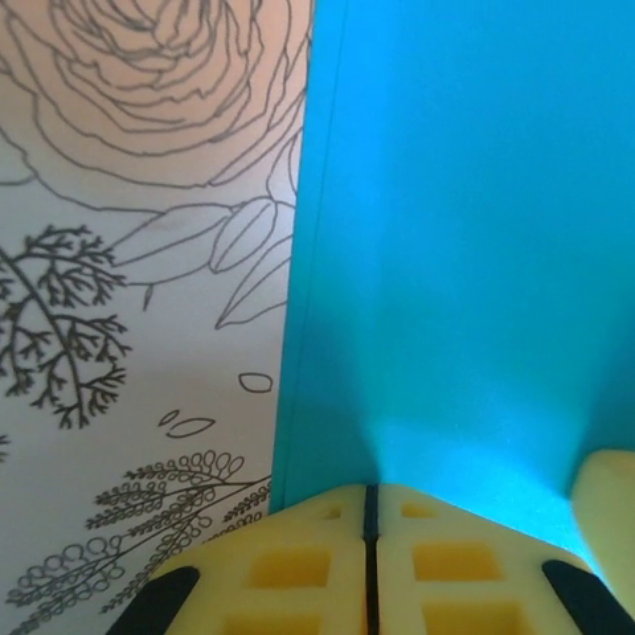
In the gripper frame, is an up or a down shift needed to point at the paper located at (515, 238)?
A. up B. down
A

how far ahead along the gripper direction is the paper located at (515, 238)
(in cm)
0.9 cm

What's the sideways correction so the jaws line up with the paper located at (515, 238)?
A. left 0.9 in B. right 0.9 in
B

